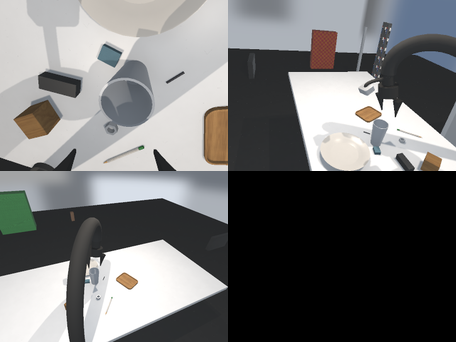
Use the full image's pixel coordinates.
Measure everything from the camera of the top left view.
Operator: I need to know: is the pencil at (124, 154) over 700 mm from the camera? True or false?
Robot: False.
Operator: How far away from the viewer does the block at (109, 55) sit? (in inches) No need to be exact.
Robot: 11 in.
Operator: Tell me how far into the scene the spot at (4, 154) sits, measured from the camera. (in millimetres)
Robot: 494 mm.
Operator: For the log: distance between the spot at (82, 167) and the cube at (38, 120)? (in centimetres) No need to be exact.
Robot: 21 cm.
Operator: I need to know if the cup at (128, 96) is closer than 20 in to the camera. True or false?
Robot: True.
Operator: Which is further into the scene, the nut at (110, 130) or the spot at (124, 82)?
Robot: The nut at (110, 130).
